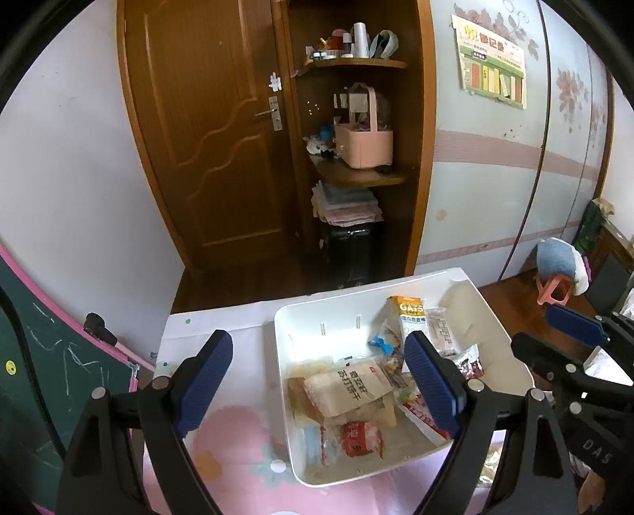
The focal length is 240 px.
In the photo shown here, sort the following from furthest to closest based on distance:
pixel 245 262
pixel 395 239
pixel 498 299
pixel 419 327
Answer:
pixel 245 262, pixel 498 299, pixel 395 239, pixel 419 327

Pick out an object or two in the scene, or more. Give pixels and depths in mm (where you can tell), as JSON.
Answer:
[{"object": "brown door", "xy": [206, 130], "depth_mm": 1039}, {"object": "white tub", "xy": [395, 455], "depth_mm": 235}, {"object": "worktop", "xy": [238, 447], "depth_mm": 266}, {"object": "red packet", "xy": [362, 437], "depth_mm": 227}, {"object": "tan cracker packet", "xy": [348, 386], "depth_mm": 268}, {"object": "poster", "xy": [491, 67]}]

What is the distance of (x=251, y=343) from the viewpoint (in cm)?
40.4

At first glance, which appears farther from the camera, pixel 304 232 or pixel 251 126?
pixel 304 232

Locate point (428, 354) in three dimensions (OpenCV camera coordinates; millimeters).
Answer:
(47, 36, 90)

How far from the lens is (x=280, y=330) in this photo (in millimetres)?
334

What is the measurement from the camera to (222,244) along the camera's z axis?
4.925ft

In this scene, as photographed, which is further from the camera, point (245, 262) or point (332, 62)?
point (245, 262)

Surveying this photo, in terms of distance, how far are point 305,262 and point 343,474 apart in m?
1.36

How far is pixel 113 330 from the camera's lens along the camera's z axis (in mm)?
719

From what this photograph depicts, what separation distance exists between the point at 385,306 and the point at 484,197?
33.13 inches

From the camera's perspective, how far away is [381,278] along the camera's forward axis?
4.139 feet

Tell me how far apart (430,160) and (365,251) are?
0.59 meters

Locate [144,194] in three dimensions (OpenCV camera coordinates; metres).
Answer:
(-0.962, -0.418, 1.082)

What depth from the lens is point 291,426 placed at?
22.8 centimetres

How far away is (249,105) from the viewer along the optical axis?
1.00 m

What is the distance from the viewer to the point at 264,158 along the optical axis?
1.21 meters

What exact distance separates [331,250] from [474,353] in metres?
0.93
